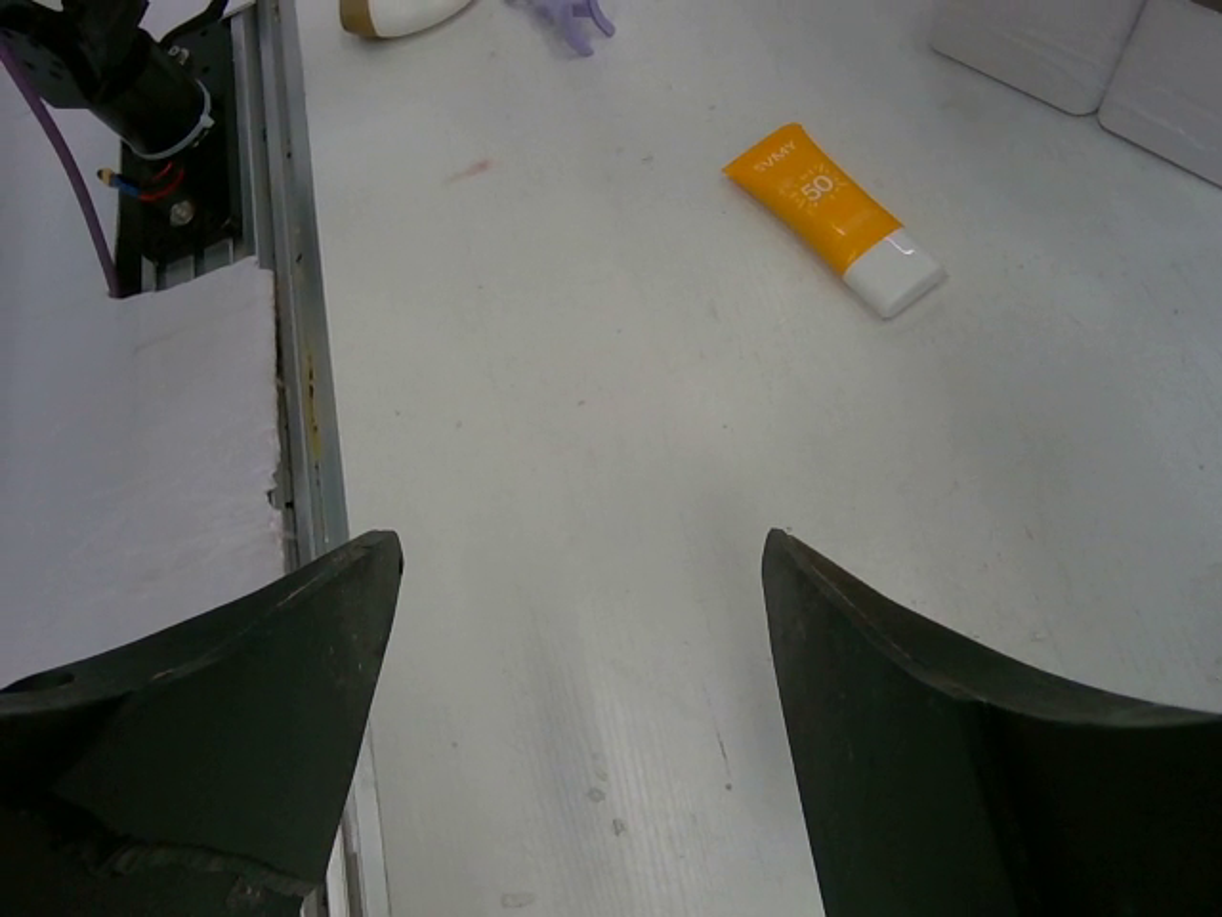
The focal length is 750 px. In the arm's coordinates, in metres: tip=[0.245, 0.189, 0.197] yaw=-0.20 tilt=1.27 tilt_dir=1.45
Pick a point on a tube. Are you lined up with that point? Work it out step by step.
Tube: pixel (787, 172)
Going straight down, the gripper lands at: (703, 661)
Gap right in the image ≈ 0.052 m
Gap up in the image ≈ 0.225 m
Image right, in the arm's axes = (cos(yaw), sin(yaw)) = (cos(-0.20), sin(-0.20)) = (0.980, -0.199)
Image up, in the arm's axes = (-sin(yaw), cos(yaw)) = (0.199, 0.980)
Move = gap right × image right + gap up × image up = 0.052 × (0.980, -0.199) + 0.225 × (0.199, 0.980) = (0.096, 0.210) m
Goal = tip + move = (0.245, 0.189) + (0.096, 0.210) = (0.341, 0.399) m
Length of the move = √(0.096² + 0.210²) = 0.231 m
Lined up (within 0.02 m)? 0.231 ≥ 0.02, so no
